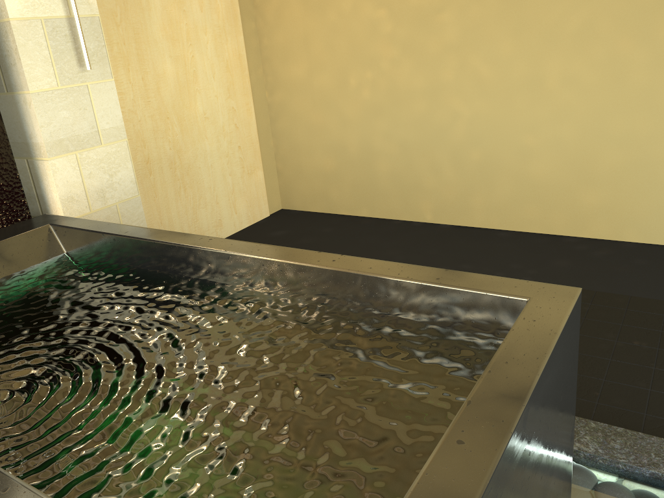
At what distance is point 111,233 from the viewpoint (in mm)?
2080

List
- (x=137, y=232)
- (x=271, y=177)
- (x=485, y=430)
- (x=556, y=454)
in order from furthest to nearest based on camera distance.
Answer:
(x=271, y=177) > (x=137, y=232) > (x=556, y=454) > (x=485, y=430)

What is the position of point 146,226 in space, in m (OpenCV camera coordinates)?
(-1.04, -0.08, 3.22)

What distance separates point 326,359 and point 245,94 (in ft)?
10.8

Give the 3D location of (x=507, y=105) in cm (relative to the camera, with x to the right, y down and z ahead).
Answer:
(107, -83, 352)

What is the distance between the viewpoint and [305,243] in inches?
156

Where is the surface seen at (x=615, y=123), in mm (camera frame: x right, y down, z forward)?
(1595, -658, 3239)

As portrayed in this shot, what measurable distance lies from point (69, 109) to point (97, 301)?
4.48ft

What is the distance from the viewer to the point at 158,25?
3547mm

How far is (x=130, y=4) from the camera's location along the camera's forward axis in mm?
3364

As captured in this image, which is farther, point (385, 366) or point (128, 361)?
point (128, 361)

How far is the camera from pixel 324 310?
5.20ft

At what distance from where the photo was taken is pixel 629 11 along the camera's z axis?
3022mm

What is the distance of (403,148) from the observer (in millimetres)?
4006

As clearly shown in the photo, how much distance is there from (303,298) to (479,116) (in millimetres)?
2413

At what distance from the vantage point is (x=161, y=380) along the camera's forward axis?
1.34m

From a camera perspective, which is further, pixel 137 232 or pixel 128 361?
pixel 137 232

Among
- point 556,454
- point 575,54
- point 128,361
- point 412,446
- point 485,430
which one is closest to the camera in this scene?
point 485,430

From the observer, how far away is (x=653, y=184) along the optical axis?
3240 mm

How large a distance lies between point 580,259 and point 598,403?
1.35 meters

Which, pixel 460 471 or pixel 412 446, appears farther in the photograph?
pixel 412 446

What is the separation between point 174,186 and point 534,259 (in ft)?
7.56

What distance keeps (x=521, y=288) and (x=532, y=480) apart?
44 centimetres
